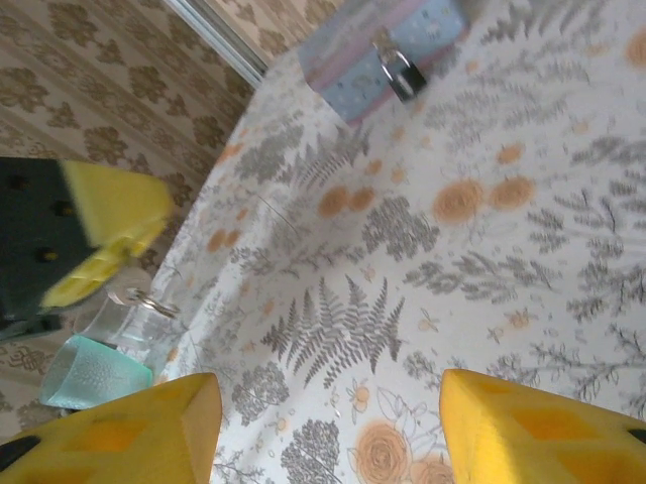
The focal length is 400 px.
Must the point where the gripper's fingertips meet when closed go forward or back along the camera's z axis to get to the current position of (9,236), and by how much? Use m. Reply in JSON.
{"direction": "forward", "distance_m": 0.042}

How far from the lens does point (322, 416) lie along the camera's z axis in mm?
297

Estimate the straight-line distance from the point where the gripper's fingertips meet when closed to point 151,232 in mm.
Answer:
119

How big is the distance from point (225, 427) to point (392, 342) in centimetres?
18.4

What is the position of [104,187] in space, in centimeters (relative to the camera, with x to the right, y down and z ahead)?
(-8.4, -2.1, 14.9)

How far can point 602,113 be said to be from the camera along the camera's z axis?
272 mm

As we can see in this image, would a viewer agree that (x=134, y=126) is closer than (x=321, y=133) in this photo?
No

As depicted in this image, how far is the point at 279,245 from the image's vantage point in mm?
451

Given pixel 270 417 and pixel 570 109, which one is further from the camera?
pixel 270 417

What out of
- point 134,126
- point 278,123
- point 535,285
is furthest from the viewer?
point 134,126

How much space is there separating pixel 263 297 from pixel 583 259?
0.963 ft

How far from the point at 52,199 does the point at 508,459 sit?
0.515 ft

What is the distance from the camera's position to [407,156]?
383 millimetres

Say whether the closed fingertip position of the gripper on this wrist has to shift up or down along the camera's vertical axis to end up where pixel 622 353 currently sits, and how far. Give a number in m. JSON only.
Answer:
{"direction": "down", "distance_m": 0.021}

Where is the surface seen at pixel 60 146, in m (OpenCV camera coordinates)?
(-0.425, -0.152, 0.623)

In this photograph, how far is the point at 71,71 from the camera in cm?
63.1

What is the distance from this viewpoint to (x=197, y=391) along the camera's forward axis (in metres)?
0.080

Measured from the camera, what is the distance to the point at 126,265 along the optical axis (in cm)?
16.9

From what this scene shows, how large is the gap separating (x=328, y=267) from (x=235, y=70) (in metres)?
0.636

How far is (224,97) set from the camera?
0.822 metres

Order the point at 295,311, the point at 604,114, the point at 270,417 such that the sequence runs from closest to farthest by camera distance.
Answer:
the point at 604,114
the point at 270,417
the point at 295,311

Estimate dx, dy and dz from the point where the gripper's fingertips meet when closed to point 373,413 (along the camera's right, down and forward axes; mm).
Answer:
(32, 84, 178)

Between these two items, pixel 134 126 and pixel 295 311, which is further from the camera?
pixel 134 126

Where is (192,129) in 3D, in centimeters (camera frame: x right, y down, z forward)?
(-26.4, -22.1, 77.5)

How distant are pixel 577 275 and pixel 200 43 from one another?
0.800m

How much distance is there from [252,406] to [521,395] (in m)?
0.317

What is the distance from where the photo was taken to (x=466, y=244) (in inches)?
11.45
